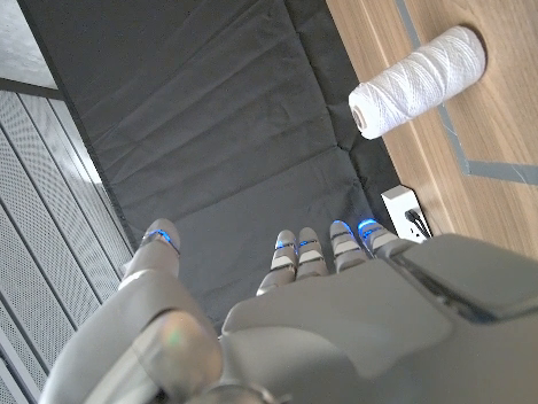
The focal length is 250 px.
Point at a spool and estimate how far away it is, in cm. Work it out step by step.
Pixel: (416, 78)
Edges: (404, 59), (433, 107)
Size in pixels = sqrt((433 - 404)**2 + (107 - 59)**2) = 56 px
True size ~ 4.8 cm
Depth = focal length * true size / size in pixels = 250 * 4.8 / 56 = 21.4 cm
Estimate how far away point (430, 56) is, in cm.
22.0
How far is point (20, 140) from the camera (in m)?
1.476
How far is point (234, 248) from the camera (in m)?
0.805
